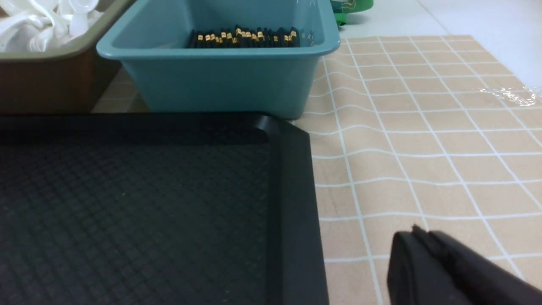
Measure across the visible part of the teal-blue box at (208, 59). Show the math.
True size ≈ 18.8 cm
Edges: (114, 59), (319, 59)
Apparent size = 319 - 114 = 205 px
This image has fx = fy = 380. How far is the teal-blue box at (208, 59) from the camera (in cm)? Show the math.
Distance = focal length · true size / apparent size = 380 · 18.8 / 205 = 34.8 cm
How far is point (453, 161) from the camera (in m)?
0.36
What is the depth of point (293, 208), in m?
0.28
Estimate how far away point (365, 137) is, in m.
0.40
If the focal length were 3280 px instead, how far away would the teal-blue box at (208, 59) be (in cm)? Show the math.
Distance = focal length · true size / apparent size = 3280 · 18.8 / 205 = 300.8 cm
